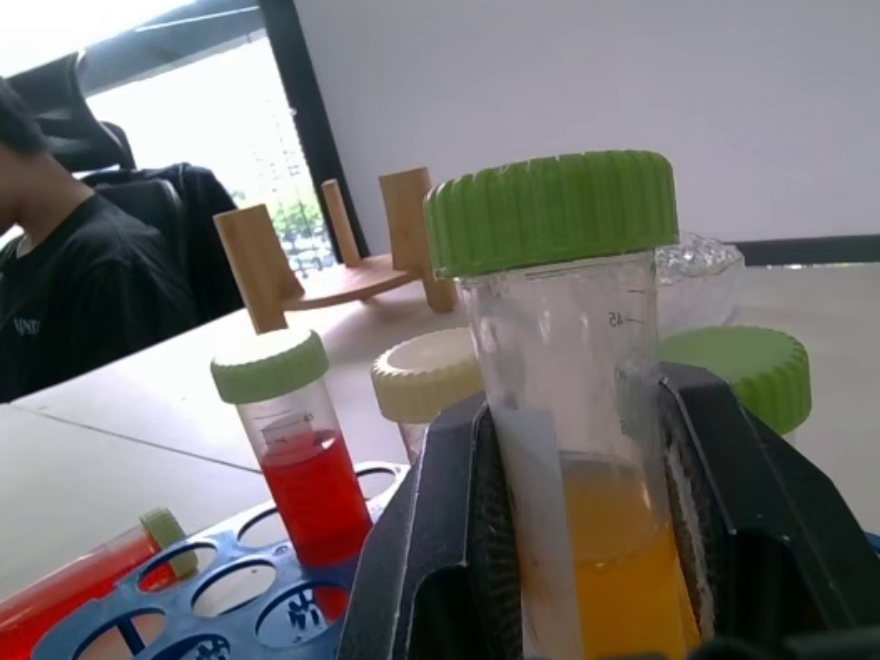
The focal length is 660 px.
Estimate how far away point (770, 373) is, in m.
0.108
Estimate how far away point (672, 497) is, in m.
0.090
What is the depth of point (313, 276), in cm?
73.5
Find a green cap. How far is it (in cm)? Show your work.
Pixel: (558, 209)
Edge pixels: (428, 228), (673, 192)
Span in the image = sqrt((673 - 428)^2 + (228 - 192)^2) = 248 px
True span: about 3.0 cm
Depth = focal length * true span / span in the image = 660 * 3.0 / 248 = 8.0 cm
